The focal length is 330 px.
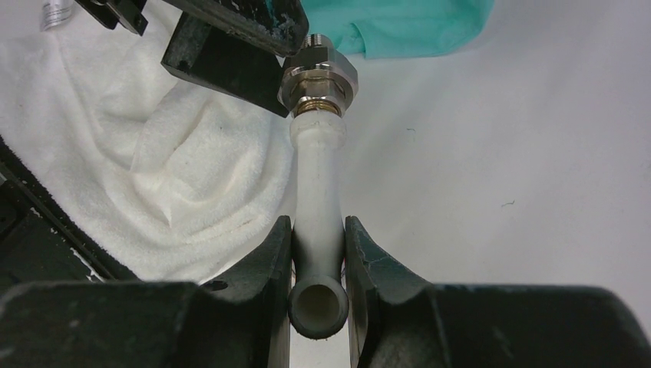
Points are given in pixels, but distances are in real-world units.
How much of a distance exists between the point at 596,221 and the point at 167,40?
0.525 meters

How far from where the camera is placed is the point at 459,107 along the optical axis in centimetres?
39.4

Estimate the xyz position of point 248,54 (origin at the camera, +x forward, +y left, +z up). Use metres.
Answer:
(0.187, 0.043, 0.074)

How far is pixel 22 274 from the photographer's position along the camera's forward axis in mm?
349

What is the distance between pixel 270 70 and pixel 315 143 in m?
0.064

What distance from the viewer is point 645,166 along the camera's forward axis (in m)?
0.375

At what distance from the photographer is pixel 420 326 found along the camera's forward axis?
0.141 feet

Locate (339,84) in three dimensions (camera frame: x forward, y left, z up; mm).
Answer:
(164, -8, 50)

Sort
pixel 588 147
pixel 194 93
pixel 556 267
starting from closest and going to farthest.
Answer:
pixel 194 93 < pixel 556 267 < pixel 588 147

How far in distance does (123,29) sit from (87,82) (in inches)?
3.08

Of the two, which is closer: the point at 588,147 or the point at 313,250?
the point at 313,250

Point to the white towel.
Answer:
(153, 176)

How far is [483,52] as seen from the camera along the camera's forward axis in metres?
0.412

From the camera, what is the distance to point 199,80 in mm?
188

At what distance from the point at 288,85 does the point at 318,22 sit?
11.27 inches

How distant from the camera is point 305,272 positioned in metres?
0.117

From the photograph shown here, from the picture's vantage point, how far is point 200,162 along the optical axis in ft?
0.976

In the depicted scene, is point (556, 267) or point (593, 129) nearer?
point (556, 267)

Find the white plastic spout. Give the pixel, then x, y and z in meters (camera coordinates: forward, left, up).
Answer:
(315, 185), at (0.142, 0.003, 0.000)
